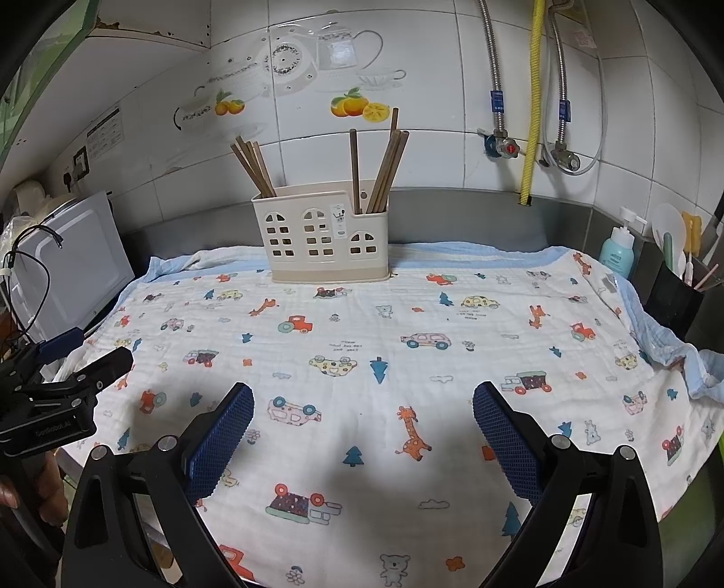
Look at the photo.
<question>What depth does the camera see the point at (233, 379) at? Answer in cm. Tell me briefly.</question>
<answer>From where the picture was taken, the point at (233, 379) is about 27.8 cm away.</answer>
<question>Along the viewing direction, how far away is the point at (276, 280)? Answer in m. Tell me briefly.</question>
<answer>Looking through the camera, the point at (276, 280) is about 0.444 m away.</answer>
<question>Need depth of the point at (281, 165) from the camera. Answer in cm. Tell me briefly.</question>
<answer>The range from the camera to the point at (281, 165) is 45.4 cm.</answer>
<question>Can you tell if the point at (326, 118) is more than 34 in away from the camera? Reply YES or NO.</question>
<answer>NO.</answer>
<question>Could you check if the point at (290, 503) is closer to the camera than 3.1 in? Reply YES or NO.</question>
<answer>NO.</answer>
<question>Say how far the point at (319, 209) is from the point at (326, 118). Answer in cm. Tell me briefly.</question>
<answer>The estimated distance from the point at (326, 118) to the point at (319, 209) is 20.1 cm.</answer>
